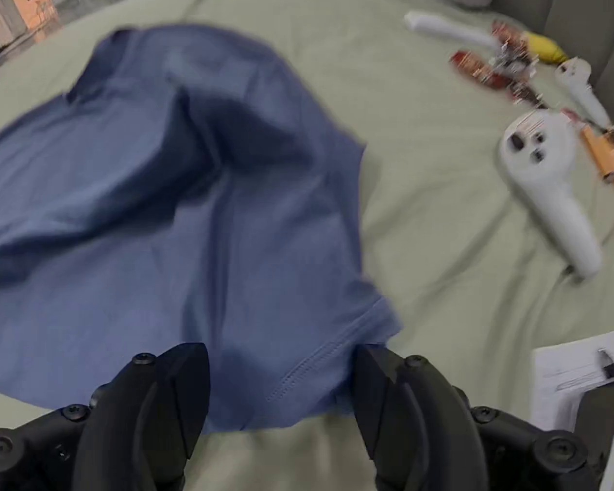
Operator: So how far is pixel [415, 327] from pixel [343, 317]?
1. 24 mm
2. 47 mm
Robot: 2.
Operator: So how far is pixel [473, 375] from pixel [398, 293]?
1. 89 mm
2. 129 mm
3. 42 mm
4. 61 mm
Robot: 4.
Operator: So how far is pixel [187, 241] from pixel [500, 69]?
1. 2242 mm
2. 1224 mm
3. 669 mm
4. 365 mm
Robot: 4.
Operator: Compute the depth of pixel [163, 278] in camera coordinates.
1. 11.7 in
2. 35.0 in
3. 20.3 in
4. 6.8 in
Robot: 4.
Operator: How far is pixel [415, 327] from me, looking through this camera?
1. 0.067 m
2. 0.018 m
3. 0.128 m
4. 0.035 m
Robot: 3.
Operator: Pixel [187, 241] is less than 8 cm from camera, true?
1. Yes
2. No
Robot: 2.
